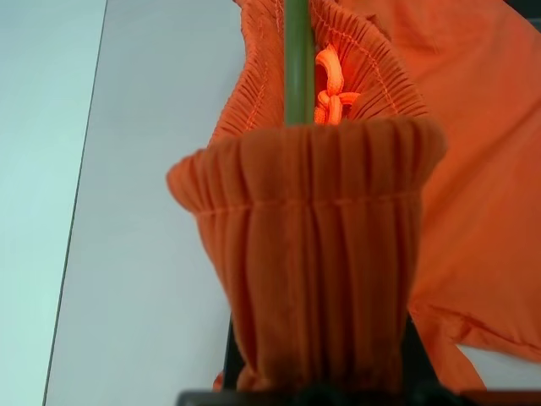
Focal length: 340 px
In this picture, how far from the camera is pixel (27,219)? Use mm.
Answer: 282
Work out how far pixel (445,55) is from the camera's viewpoint. Use mm.
Answer: 204
Along the viewing direction, how far away is pixel (281,128)? Use mm.
Answer: 63
Work out how far pixel (106,372) is from the camera's viewpoint. Use mm.
Answer: 211
Which is further off, pixel (247,102) or pixel (71,74)?
Answer: pixel (71,74)
How far do you reckon pixel (106,372) is from pixel (281,128)? Use mm.
Answer: 219
Tell me the distance from the camera to pixel (434,195). Use mm.
Answer: 176
How far does pixel (27,219) sit from pixel (434,195)? Use mm.
Answer: 313
